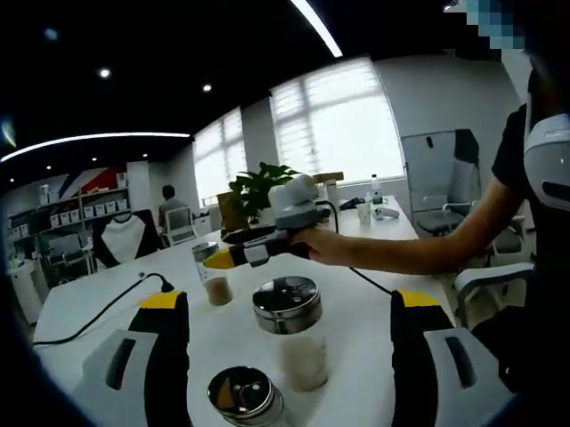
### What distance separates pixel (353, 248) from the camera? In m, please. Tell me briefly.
The depth of pixel (353, 248) is 0.263m.

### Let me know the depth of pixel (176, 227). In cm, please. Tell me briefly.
The estimated depth of pixel (176, 227) from the camera is 222.2cm.

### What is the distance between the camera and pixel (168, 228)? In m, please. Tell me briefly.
Pixel (168, 228) is at a depth of 2.128m.

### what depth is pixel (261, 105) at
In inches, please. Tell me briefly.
The distance between the lens and pixel (261, 105) is 106.2in.

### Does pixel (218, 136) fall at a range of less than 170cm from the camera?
no

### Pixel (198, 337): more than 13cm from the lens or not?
yes

